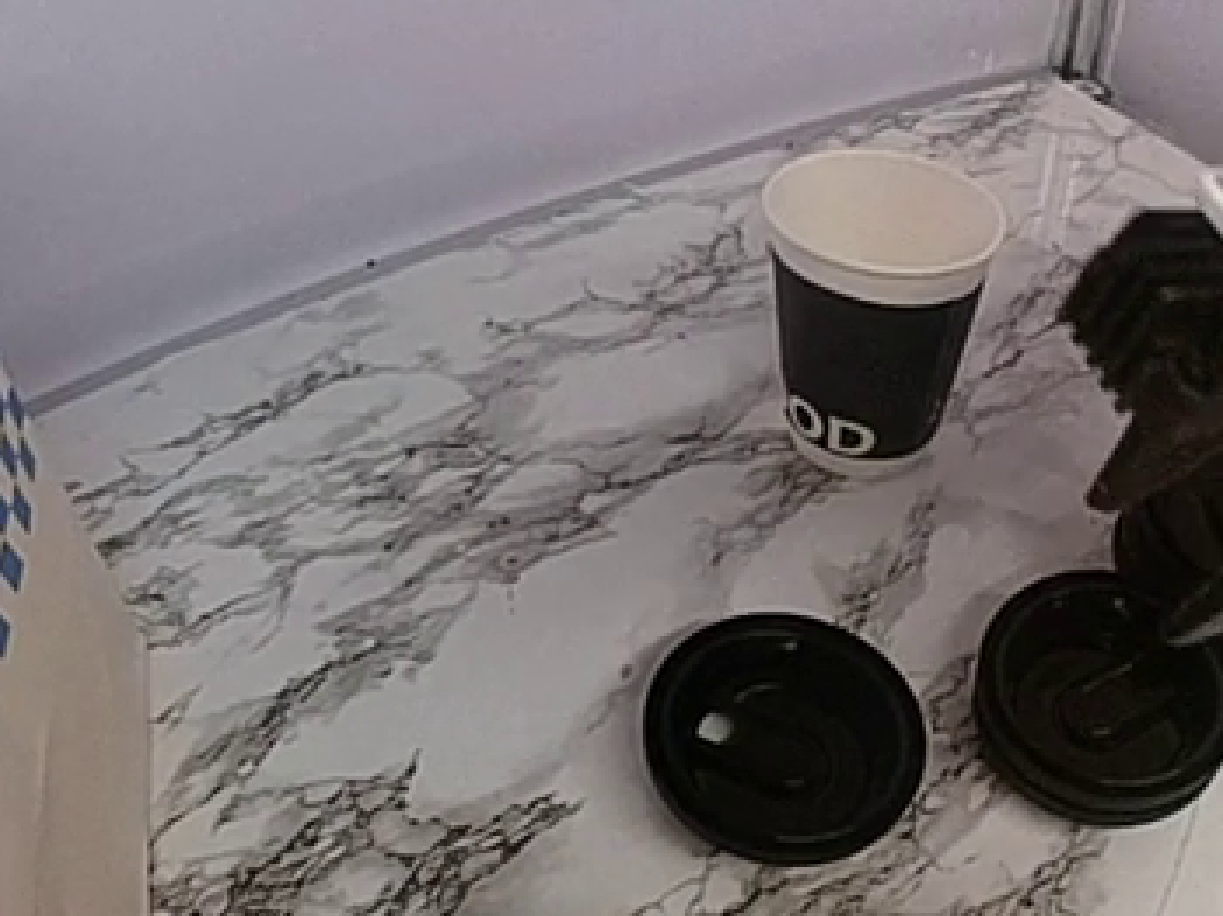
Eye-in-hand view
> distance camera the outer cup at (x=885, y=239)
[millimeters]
Approximately 416 millimeters
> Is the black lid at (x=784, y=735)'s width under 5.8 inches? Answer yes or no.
Yes
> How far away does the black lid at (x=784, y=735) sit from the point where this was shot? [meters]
Approximately 0.376 meters
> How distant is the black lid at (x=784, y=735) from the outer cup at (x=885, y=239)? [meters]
Approximately 0.190 meters
